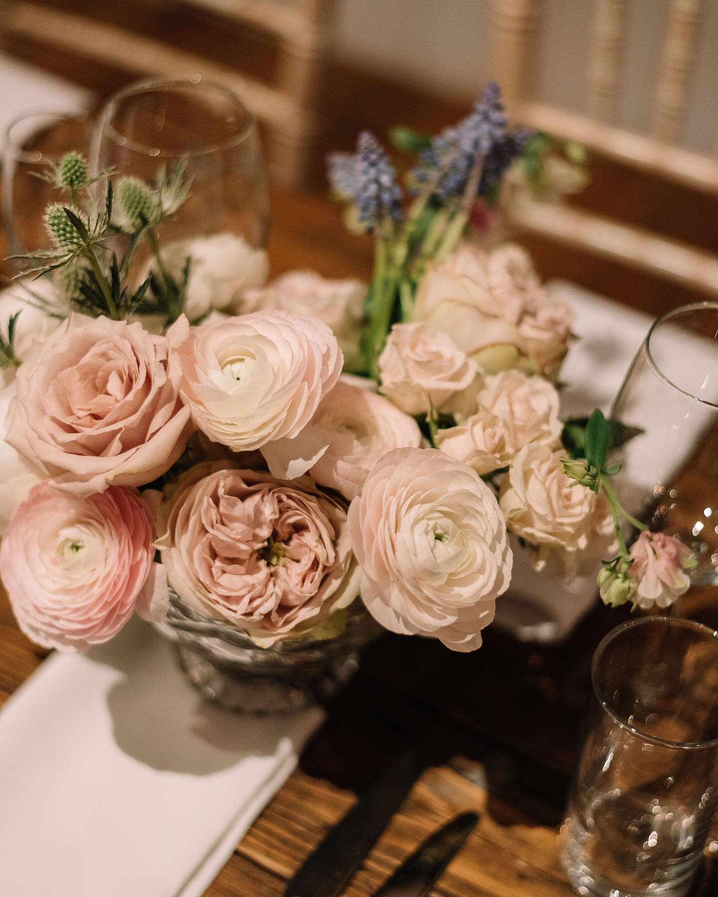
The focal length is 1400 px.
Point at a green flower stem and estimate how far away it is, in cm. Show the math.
Location: (619, 515)
Edges: (604, 476), (628, 557)
Size in the image = √((628 - 604)² + (557 - 476)²) = 84 px
Physical size ≈ 3.3 cm
Distance from the camera = focal length · physical size / size in the image = 1400 · 3.3 / 84 = 55.0 cm
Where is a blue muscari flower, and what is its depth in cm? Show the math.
Location: (472, 146)
Edges: (436, 194), (504, 115)
Size in the image = √((504 - 436)² + (194 - 115)²) = 104 px
Physical size ≈ 5.0 cm
Distance from the camera = focal length · physical size / size in the image = 1400 · 5.0 / 104 = 67.3 cm
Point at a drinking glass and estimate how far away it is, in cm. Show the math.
Location: (197, 143)
Edges: (119, 91), (267, 221)
Size in the image = √((267 - 119)² + (221 - 91)²) = 197 px
Physical size ≈ 9.8 cm
Distance from the camera = focal length · physical size / size in the image = 1400 · 9.8 / 197 = 69.6 cm
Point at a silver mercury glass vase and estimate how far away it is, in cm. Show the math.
Location: (265, 668)
Edges: (177, 653), (358, 666)
Size in the image = √((358 - 177)² + (666 - 653)²) = 181 px
Physical size ≈ 8.0 cm
Distance from the camera = focal length · physical size / size in the image = 1400 · 8.0 / 181 = 61.9 cm
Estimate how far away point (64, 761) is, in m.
0.606
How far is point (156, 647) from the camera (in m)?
0.654
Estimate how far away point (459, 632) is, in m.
0.528
